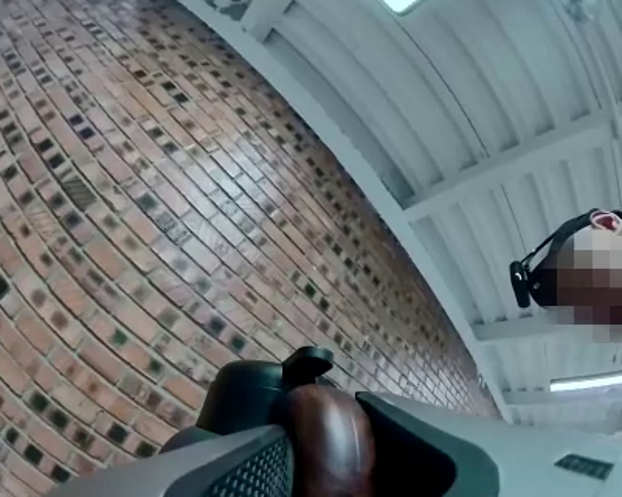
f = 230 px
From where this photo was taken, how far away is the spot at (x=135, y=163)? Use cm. 59.8 centimetres
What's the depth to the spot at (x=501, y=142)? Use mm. 1111 millimetres
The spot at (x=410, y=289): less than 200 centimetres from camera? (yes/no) yes
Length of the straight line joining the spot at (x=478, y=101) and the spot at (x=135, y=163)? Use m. 1.616 metres
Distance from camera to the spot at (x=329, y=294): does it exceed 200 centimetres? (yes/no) no
